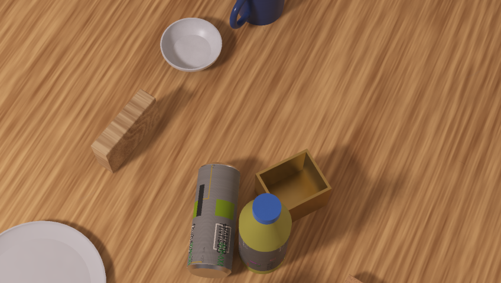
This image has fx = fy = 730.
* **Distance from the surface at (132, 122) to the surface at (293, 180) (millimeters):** 218
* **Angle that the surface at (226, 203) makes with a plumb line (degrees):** 58
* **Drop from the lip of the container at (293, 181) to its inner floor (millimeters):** 56
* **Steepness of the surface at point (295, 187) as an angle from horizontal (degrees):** 0
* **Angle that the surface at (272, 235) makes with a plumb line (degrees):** 26
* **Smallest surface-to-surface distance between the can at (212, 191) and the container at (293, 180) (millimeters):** 19
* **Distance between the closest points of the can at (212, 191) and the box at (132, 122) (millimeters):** 95
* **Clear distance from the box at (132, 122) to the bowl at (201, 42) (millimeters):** 65
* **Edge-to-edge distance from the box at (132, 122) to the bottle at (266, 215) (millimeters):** 186
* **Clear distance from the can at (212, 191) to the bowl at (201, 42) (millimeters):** 144
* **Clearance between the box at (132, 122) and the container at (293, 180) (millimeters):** 163
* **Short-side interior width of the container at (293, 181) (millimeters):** 53
